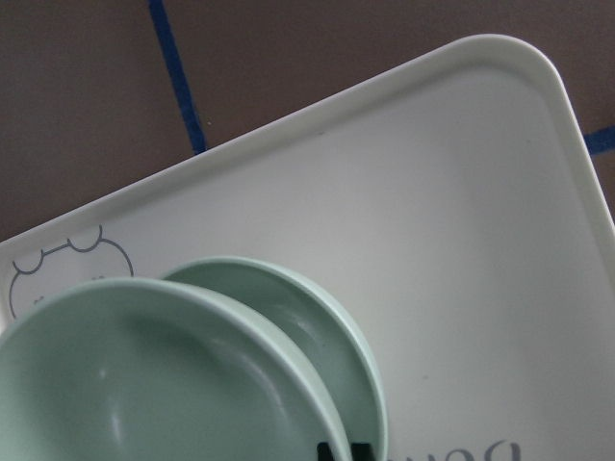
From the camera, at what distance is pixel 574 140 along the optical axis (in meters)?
0.189

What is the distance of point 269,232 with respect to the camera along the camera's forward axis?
24.3cm

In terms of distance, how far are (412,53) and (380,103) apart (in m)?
0.028

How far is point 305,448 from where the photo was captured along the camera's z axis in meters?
0.174

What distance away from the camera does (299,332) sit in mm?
232

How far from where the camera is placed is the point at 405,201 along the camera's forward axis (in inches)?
8.55

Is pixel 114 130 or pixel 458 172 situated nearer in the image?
pixel 458 172

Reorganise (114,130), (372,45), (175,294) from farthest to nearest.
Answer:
(114,130), (372,45), (175,294)

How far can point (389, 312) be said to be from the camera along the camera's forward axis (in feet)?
0.730

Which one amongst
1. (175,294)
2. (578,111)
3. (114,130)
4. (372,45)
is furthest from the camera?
(114,130)

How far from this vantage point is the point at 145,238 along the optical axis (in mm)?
271

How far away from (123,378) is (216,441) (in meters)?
0.047

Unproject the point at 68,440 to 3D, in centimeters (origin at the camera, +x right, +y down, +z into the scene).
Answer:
(-10.1, 8.9, 18.8)

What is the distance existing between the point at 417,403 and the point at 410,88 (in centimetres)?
15.4

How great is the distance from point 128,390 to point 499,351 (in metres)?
0.166

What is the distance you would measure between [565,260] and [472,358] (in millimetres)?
61

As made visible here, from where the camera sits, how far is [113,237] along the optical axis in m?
0.280

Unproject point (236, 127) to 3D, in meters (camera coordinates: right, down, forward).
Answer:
(-0.040, -0.058, 0.250)

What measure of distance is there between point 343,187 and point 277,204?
0.123 feet

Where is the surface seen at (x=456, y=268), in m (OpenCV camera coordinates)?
(0.071, 0.018, 0.211)

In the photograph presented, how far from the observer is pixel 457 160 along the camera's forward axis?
0.208 meters

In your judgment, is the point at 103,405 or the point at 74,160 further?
the point at 74,160

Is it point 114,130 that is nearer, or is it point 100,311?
point 100,311
